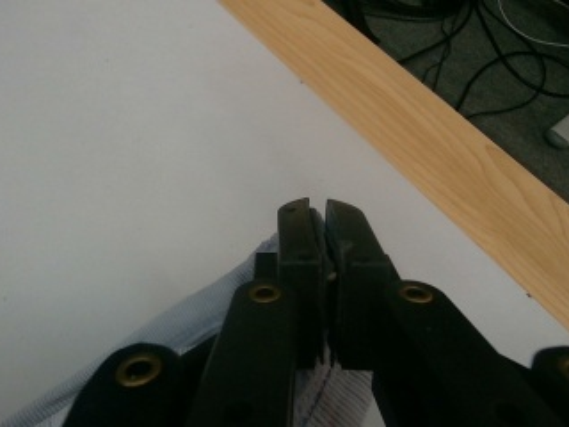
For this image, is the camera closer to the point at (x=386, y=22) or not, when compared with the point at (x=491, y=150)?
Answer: no
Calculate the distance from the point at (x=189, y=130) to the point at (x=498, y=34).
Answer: roughly 1492 mm
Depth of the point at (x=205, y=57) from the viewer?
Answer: roughly 282 mm
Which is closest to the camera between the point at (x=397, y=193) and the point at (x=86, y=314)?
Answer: the point at (x=86, y=314)
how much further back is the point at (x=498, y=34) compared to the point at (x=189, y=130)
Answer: roughly 1109 mm
